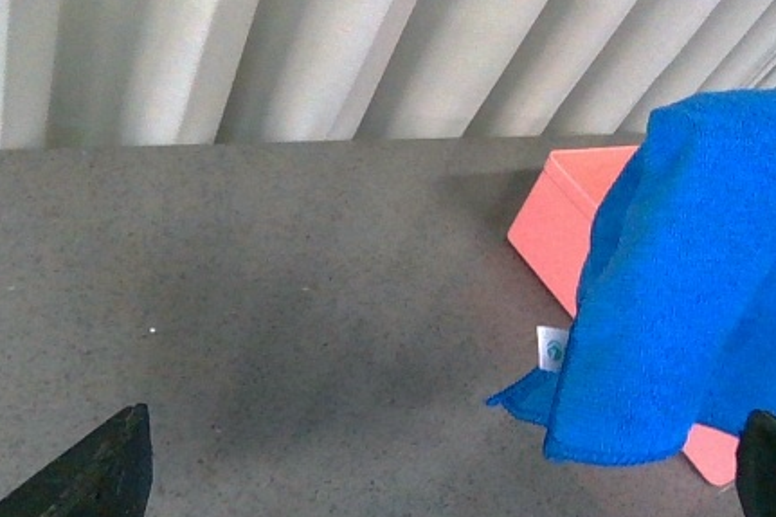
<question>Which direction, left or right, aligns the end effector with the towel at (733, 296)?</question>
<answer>The towel at (733, 296)? right.</answer>
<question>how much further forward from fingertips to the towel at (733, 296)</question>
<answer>20.3 cm along the approach axis.</answer>
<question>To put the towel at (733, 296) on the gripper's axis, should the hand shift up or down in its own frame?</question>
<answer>The gripper should go down.</answer>
